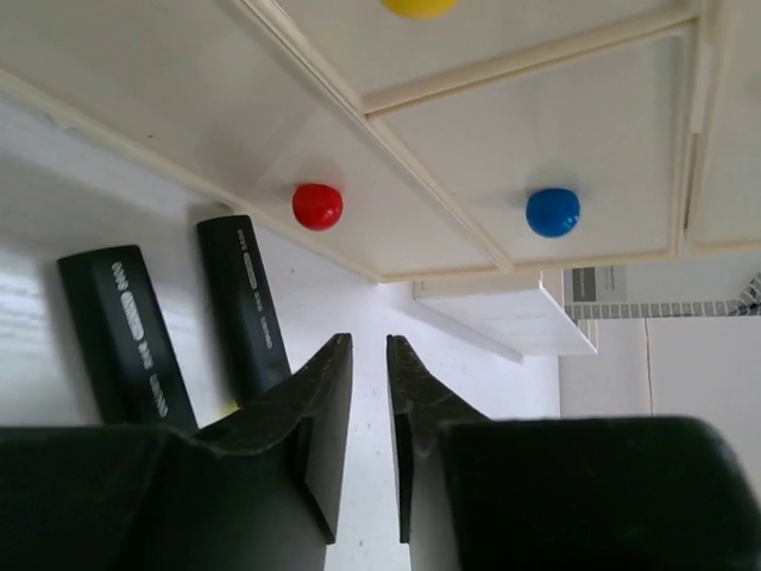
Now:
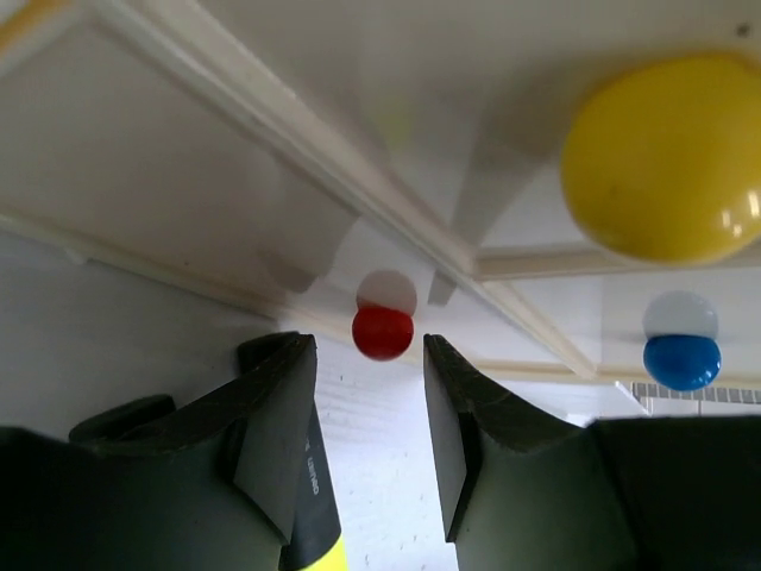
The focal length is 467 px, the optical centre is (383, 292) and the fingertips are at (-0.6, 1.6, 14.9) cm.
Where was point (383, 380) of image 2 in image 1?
[328, 282]
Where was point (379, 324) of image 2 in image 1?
[316, 200]
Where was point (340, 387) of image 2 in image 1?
[292, 279]
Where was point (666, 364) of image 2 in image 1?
[542, 218]
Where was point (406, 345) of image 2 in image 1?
[335, 216]
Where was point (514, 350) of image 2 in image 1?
[450, 250]
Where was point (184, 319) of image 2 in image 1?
[149, 193]
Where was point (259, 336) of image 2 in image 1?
[216, 216]
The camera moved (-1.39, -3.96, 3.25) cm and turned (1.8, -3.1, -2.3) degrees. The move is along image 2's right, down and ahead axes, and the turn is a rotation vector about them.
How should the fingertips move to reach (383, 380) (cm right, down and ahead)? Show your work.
Match in image 1: (328, 282)
Lens distortion: small
Without the rotation = (328, 282) rotated by (-1.8, 3.1, 2.3) degrees = (354, 295)
Shift in y = 295 - 380 = -85 px
Pixels from centre = 295 - 292 = 3 px
Depth = (focal length · move down - pixels from centre · move ahead) / shift = (467 · (-3.96) - 3 · 3.25) / (-85) = (-1849.32 - 9.75) / (-85) = -1859.07 / (-85) = 21.9 cm
Right of the camera = (x - centre x) · depth / focal length = (383 - 383) · 21.9 / 467 = 0.0 cm
Down from the camera = (y - centre y) · depth / focal length = (380 - 292) · 21.9 / 467 = 4.1 cm
From the fingertips = (right, down, depth) - fingertips = (0.0, 4.1, 21.9) - (-0.6, 1.6, 14.9) = (0.6, 2.5, 7.0) cm
Between the fingers? no
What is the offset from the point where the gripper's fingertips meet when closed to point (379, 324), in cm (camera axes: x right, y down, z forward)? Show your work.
Match in image 1: (316, 200)
Lens distortion: small
Without the rotation = (316, 200) rotated by (-1.8, 3.1, 2.3) degrees = (345, 214)
Shift in y = 214 - 324 = -110 px
Pixels from centre = 214 - 292 = -78 px
Depth = (focal length · move down - pixels from centre · move ahead) / shift = (467 · (-3.96) - (-78) · 3.25) / (-110) = (-1849.32 - (-253.5)) / (-110) = -1595.82 / (-110) = 14.5 cm
Right of the camera = (x - centre x) · depth / focal length = (379 - 383) · 14.5 / 467 = -0.1 cm
Down from the camera = (y - centre y) · depth / focal length = (324 - 292) · 14.5 / 467 = 1.0 cm
From the fingertips = (right, down, depth) - fingertips = (-0.1, 1.0, 14.5) - (-0.6, 1.6, 14.9) = (0.5, -0.6, -0.4) cm
Between the fingers? yes
